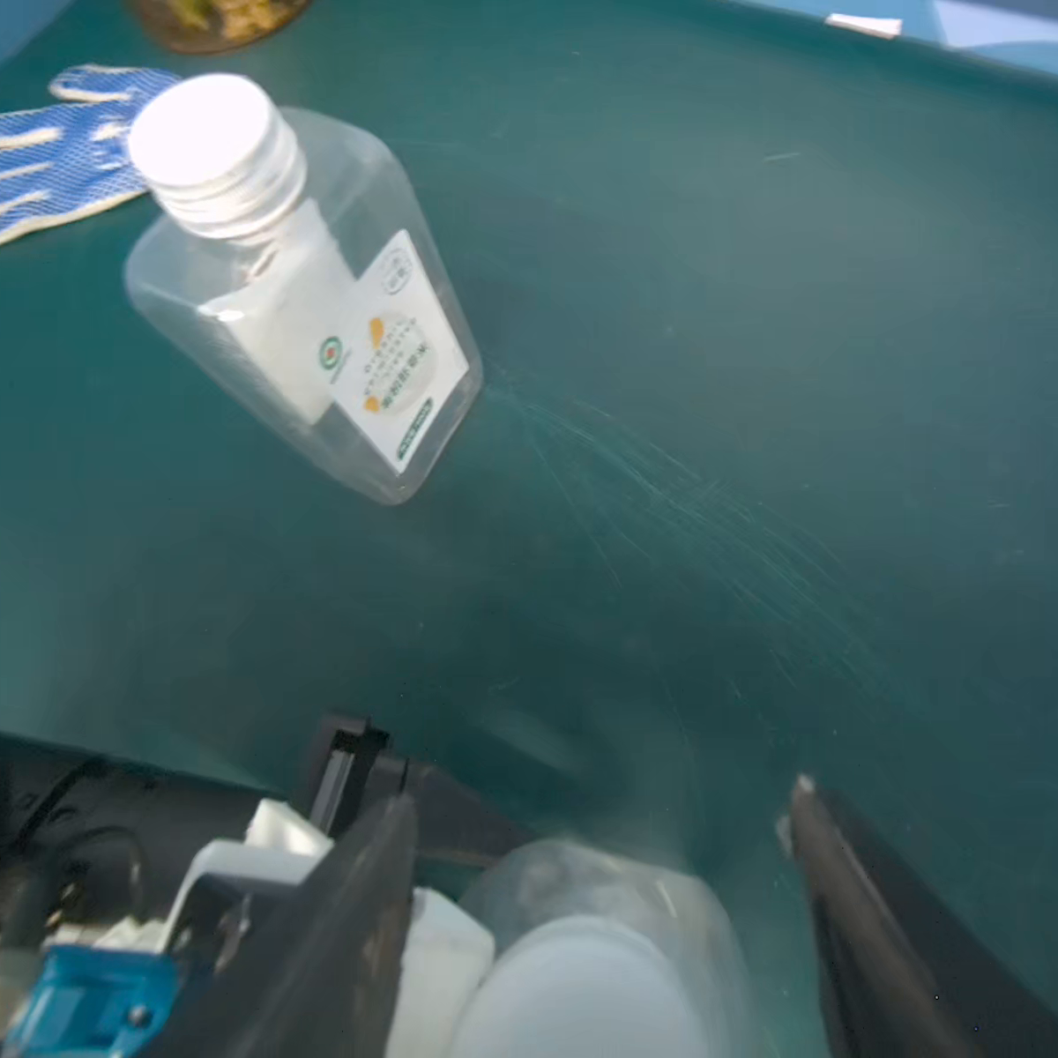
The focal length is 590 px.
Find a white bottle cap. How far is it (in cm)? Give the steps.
Location: (214, 148)
Endpoints: (170, 87), (267, 227)
Span in pixels = √((267 − 170)² + (227 − 87)²) = 170 px
Physical span ≈ 5.0 cm
Distance from the camera = focal length × physical span ÷ span in pixels = 590 × 5.0 ÷ 170 = 17.4 cm
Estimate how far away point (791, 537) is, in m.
0.28
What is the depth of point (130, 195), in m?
0.40
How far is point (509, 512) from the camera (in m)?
0.30
